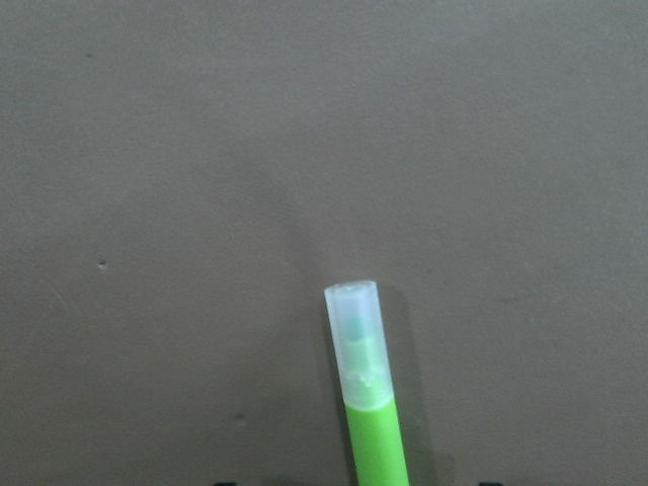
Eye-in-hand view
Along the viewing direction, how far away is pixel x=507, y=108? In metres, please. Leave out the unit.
0.144
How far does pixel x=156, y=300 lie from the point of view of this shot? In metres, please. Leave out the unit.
0.147
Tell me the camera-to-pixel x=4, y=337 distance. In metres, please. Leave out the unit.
0.148
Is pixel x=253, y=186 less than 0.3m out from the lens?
yep
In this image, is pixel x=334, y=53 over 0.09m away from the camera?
yep
